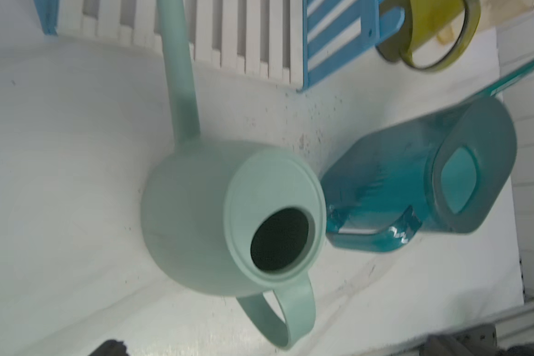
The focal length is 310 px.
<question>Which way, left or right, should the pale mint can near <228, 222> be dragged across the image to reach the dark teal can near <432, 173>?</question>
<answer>right</answer>
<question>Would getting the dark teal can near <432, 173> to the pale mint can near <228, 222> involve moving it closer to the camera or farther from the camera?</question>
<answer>closer</answer>
